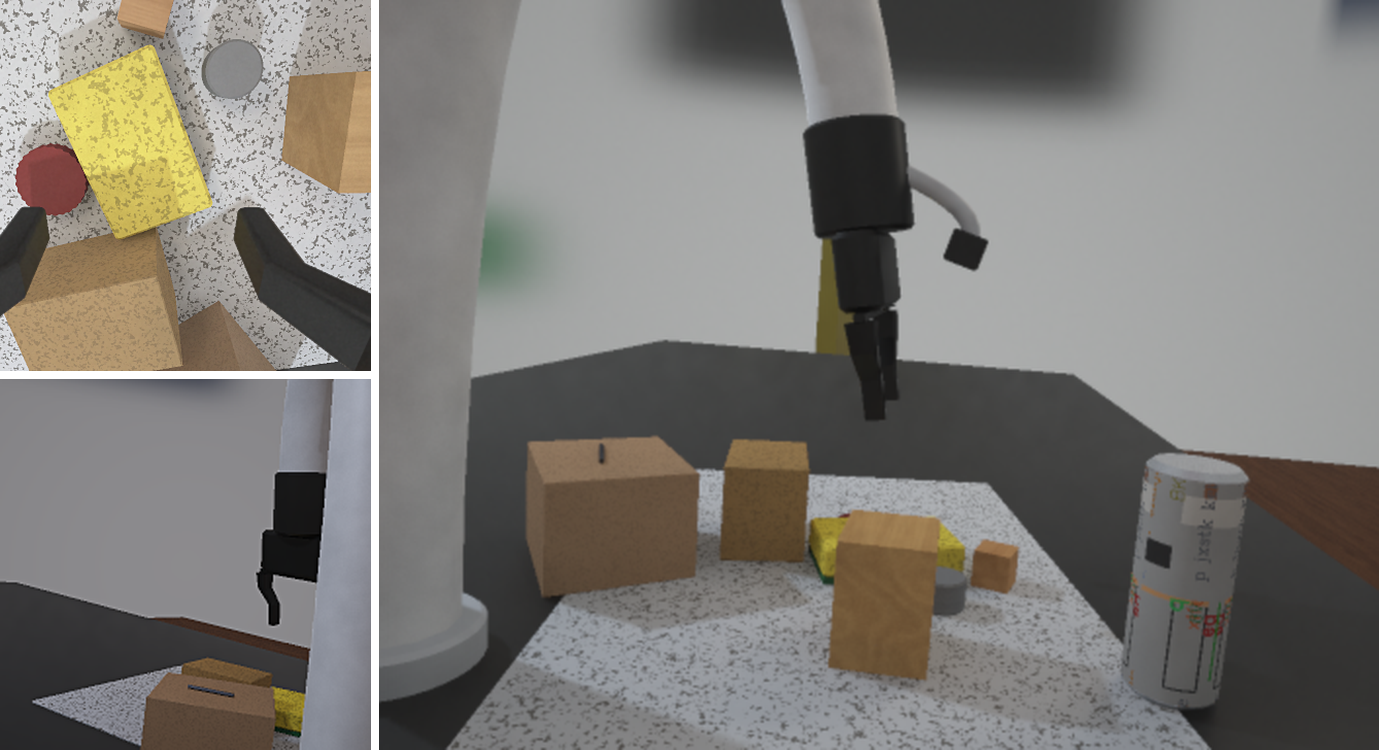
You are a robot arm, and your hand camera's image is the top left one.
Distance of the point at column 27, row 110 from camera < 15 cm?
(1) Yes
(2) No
(2) No
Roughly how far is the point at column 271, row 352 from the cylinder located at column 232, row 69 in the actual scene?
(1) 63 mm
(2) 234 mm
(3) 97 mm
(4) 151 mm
(2) 234 mm
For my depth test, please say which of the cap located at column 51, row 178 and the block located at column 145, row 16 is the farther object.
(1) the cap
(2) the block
(1) the cap
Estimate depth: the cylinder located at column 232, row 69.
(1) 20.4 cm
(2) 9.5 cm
(1) 20.4 cm
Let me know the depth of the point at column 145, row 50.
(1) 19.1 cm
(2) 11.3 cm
(1) 19.1 cm
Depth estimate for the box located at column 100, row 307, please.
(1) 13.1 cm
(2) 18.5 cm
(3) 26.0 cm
(2) 18.5 cm
